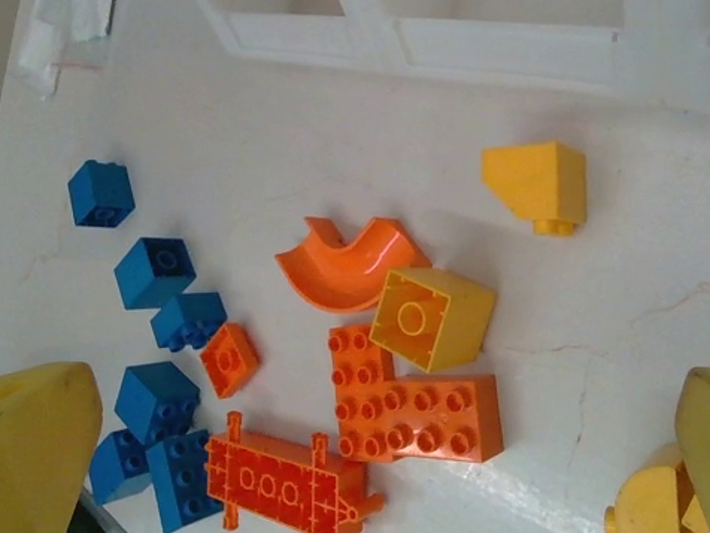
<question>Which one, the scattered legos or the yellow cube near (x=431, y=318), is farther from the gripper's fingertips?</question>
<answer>the scattered legos</answer>
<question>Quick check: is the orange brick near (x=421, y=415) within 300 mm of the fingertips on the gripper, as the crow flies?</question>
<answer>yep</answer>
